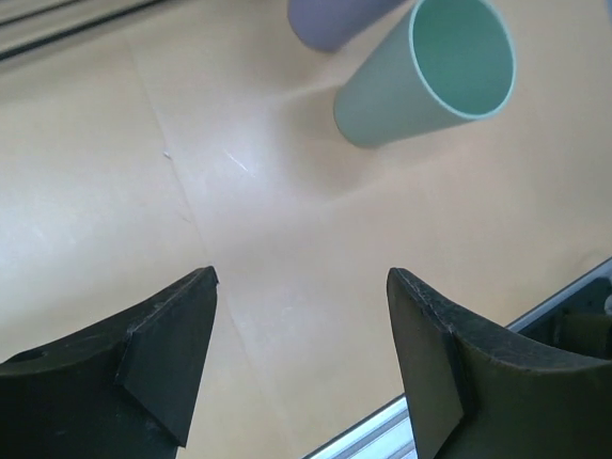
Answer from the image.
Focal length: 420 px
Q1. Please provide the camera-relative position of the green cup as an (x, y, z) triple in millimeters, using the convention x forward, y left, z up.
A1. (314, -92, 118)

